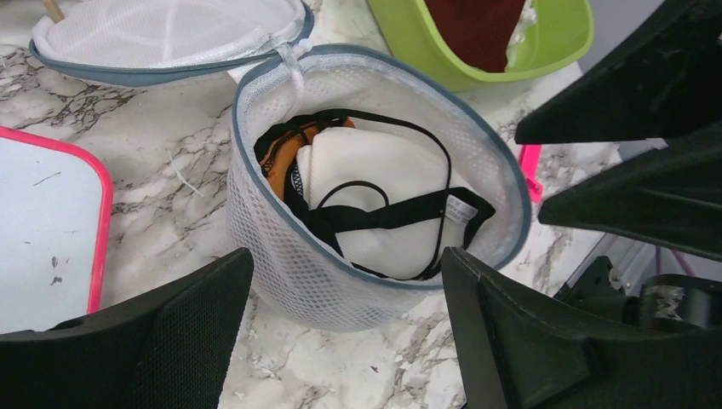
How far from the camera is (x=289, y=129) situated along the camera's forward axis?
0.786 ft

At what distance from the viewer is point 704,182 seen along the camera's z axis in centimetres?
13.2

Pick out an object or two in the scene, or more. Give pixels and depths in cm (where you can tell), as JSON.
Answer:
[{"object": "mesh wall", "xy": [264, 247]}, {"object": "bra", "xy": [375, 170], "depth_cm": 26.4}]

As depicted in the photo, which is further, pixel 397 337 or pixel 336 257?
pixel 397 337

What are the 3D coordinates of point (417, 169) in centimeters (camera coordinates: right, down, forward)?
(3.8, -2.9, 26.7)

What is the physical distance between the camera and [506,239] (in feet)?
0.726

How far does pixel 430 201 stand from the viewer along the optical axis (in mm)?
264

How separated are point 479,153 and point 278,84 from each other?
13.5cm

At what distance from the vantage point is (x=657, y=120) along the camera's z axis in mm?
186

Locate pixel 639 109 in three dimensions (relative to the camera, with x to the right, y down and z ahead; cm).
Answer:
(13.8, -5.0, 18.3)

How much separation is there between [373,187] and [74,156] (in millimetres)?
183

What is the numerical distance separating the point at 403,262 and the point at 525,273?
232mm

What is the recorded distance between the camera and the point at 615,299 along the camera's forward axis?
0.413 m

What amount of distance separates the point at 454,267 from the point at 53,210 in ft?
0.705

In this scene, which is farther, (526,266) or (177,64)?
(526,266)

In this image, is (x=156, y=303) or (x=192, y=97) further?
(x=192, y=97)

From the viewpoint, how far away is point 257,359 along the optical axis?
0.272 meters

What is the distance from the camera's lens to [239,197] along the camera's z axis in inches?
6.83
